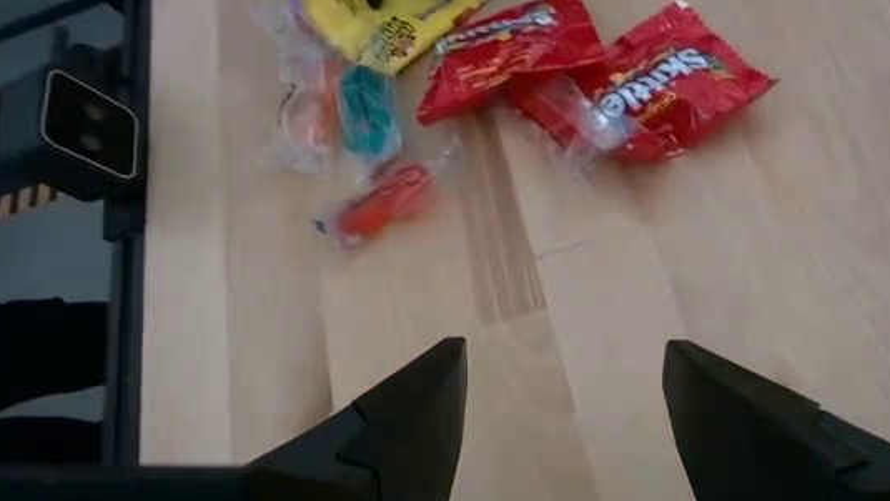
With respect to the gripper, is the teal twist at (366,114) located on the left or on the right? left
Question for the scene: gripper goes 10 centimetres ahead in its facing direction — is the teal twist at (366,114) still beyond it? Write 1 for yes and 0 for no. 1
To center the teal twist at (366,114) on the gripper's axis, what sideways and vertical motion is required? 8.1 centimetres to the left, 3.4 centimetres up
